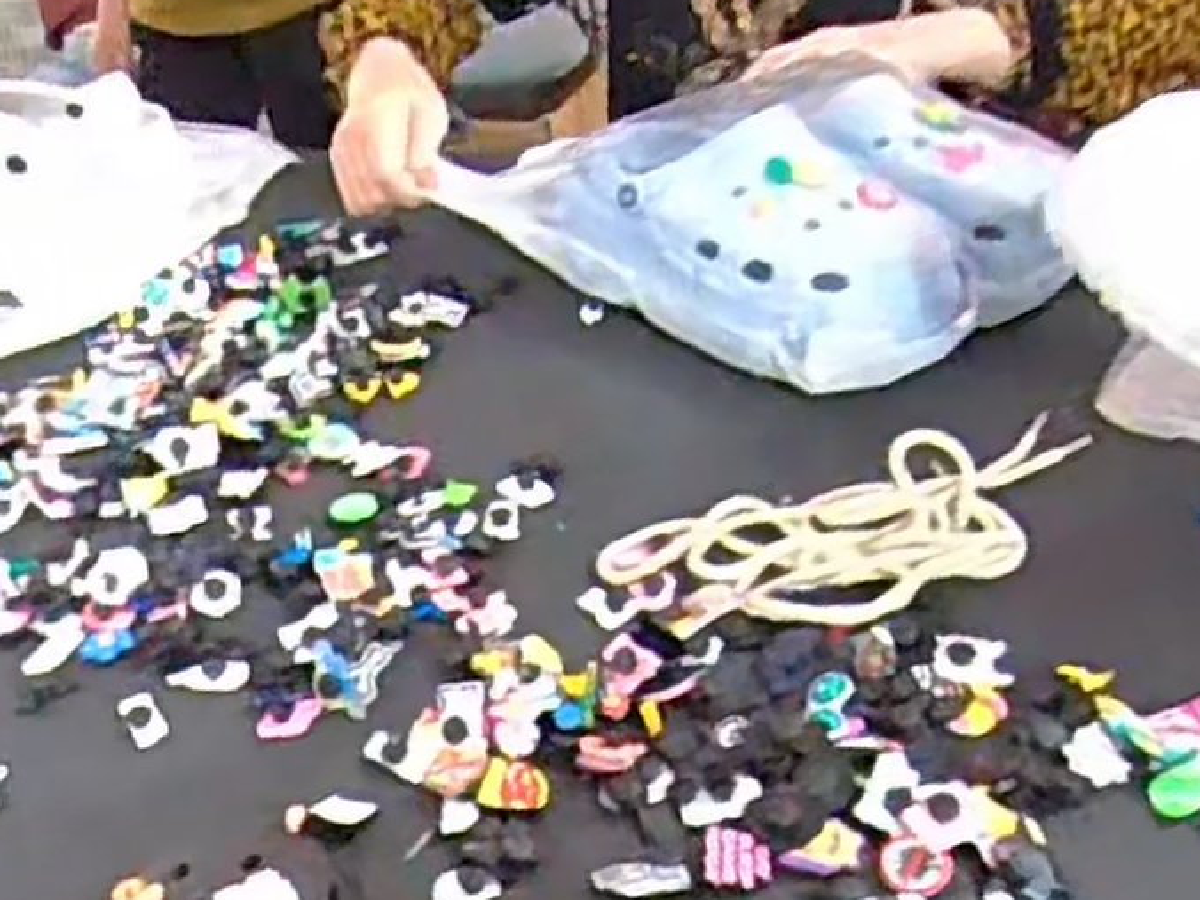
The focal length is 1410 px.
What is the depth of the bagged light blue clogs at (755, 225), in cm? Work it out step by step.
Opposite edges: (540, 266), (1068, 151)
Actual span ≈ 31.9 cm
Apparent span = √((1068 − 540)² + (266 − 151)²) = 540 px
Distance = focal length × actual span ÷ apparent span = 1410 × 31.9 ÷ 540 = 83.3 cm
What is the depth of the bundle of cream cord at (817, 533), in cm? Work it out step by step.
Opposite edges: (623, 608), (1091, 442)
Actual span ≈ 22.8 cm
Apparent span = √((1091 − 623)² + (608 − 442)²) = 497 px
Distance = focal length × actual span ÷ apparent span = 1410 × 22.8 ÷ 497 = 64.7 cm
